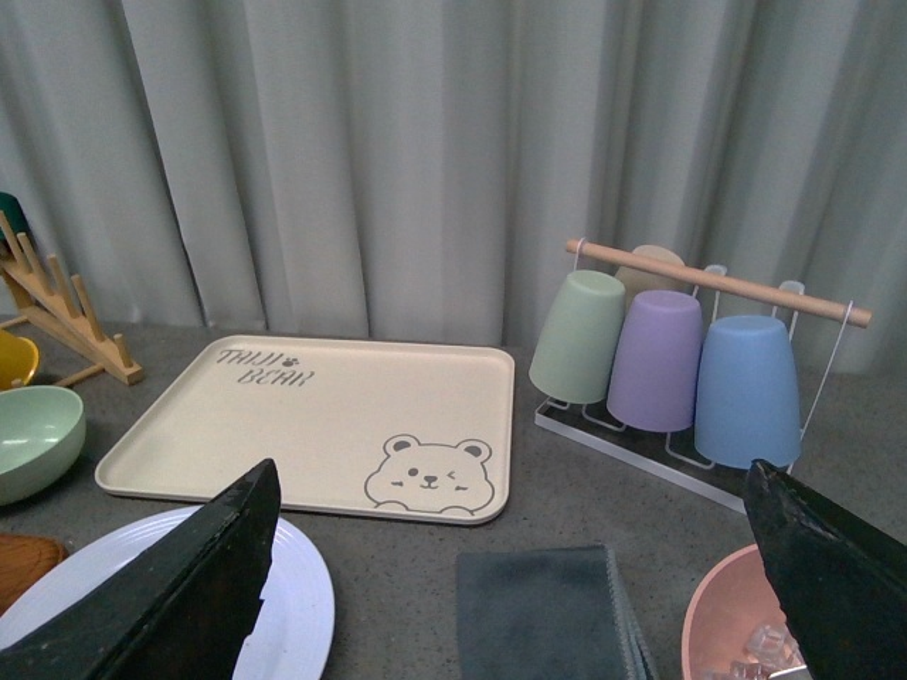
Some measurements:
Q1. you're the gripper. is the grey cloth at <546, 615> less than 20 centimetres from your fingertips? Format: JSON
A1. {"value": false}

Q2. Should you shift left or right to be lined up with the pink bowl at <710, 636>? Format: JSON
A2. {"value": "right"}

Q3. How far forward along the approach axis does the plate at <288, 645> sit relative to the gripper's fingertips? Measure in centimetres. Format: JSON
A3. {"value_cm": 13.7}

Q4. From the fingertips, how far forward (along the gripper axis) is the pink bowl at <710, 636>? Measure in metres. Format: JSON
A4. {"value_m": 0.118}

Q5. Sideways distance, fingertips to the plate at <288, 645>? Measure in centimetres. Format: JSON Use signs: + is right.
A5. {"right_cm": -11.4}

